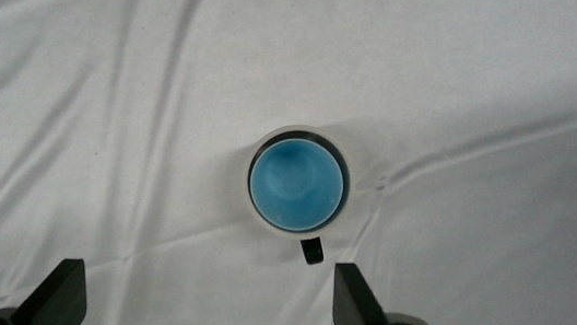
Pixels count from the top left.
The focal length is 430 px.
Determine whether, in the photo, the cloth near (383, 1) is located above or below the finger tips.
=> above
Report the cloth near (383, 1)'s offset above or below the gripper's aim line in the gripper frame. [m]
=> up 0.162 m
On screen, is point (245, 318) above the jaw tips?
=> no
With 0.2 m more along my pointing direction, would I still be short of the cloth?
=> yes
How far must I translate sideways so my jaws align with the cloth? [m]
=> right 0.160 m
